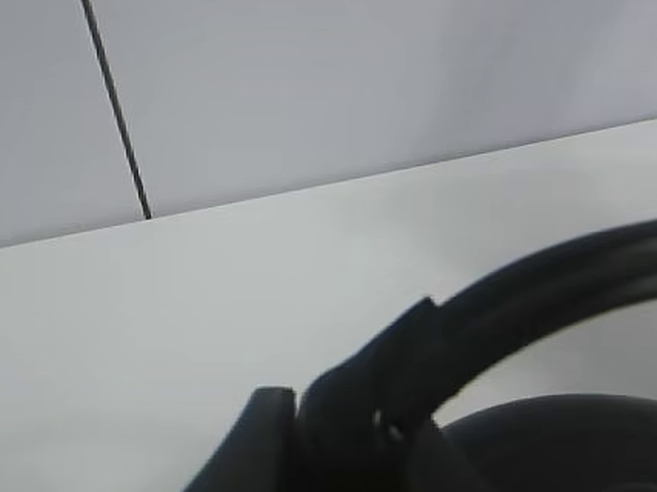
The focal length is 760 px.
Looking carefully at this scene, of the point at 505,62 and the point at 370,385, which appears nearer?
the point at 370,385

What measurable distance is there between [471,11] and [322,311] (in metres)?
0.19

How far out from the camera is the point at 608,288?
92 mm

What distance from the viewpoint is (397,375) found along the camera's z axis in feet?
0.32

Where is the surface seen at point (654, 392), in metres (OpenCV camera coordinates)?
(0.136, 0.061, 0.321)

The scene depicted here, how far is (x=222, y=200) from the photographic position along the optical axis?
0.47 metres

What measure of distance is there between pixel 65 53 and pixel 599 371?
0.990 ft

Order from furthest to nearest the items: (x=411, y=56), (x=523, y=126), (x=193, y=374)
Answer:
(x=523, y=126)
(x=411, y=56)
(x=193, y=374)

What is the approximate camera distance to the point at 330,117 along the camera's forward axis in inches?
17.84

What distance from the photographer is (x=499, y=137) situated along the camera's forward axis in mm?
496

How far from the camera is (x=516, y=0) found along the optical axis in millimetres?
435

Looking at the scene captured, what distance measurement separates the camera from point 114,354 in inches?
14.61

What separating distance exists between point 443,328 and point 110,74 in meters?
0.35

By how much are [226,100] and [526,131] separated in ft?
0.66

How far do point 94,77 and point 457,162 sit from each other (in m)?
0.23

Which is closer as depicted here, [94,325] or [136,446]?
[136,446]

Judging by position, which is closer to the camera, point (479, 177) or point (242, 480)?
point (242, 480)

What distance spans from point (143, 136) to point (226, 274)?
9.4 centimetres

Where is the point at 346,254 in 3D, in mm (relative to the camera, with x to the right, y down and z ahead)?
(10, 5, 419)

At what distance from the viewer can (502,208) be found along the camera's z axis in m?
0.44

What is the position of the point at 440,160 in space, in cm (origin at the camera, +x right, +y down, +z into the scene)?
(7.4, -5.6, 49.6)

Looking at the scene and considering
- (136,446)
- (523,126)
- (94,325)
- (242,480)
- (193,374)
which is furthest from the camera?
(523,126)

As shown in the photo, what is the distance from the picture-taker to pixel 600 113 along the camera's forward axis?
1.653 feet
